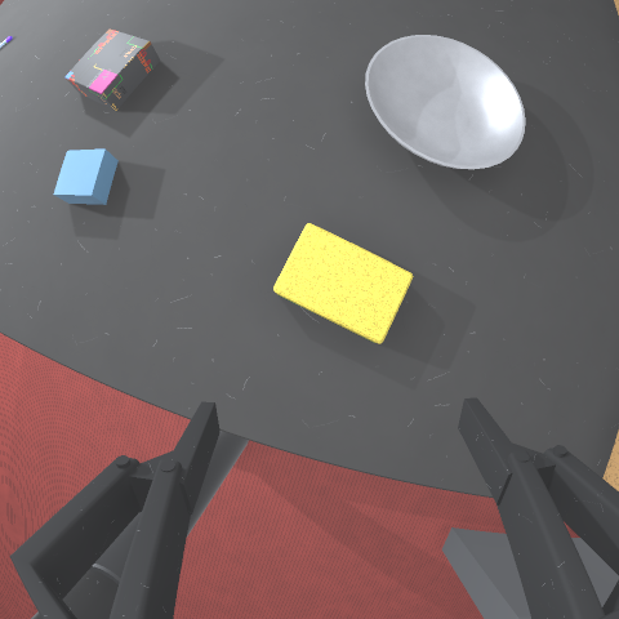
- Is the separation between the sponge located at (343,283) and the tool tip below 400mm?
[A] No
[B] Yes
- B
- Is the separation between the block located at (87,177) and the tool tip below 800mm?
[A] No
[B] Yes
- B
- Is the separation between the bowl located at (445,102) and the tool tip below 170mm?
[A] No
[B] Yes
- A
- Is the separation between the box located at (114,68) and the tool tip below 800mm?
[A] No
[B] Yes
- B
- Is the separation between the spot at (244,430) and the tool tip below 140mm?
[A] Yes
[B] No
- B
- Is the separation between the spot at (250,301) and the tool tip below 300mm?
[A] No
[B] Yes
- B
